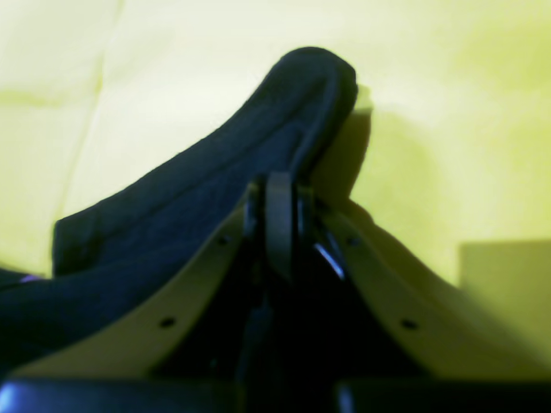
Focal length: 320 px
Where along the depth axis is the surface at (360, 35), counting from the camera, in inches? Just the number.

5.3

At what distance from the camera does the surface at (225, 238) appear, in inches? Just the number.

3.4

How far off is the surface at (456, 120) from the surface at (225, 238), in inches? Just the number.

3.8

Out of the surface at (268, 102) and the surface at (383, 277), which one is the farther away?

surface at (268, 102)

